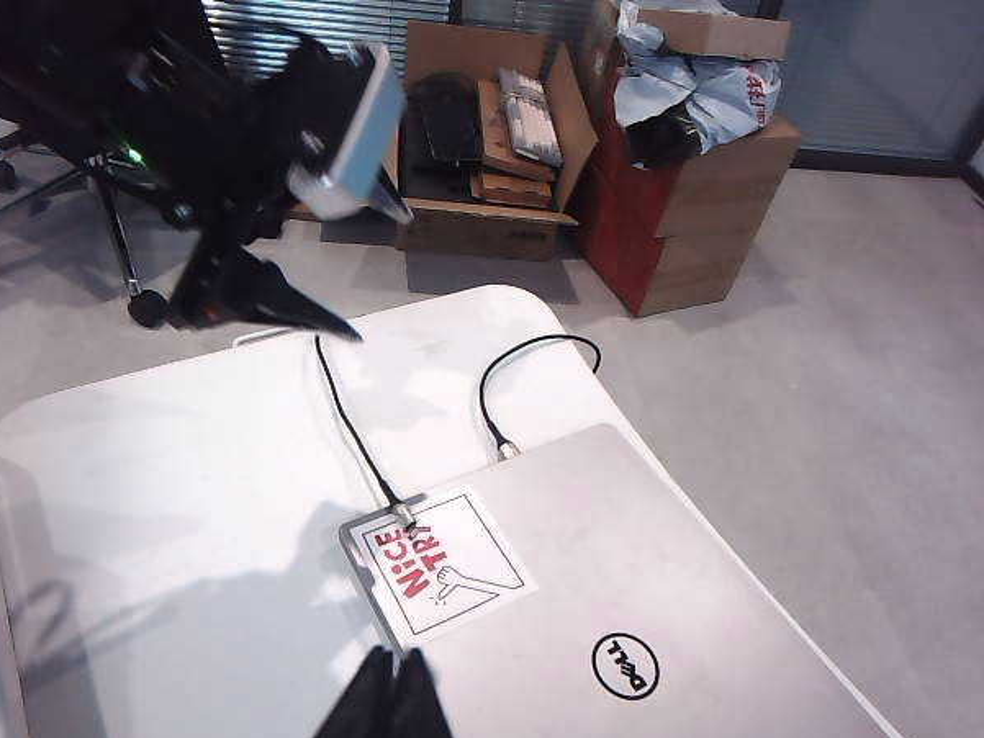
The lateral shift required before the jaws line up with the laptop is 8.2 cm right.
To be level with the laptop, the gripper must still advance 24.3 cm.
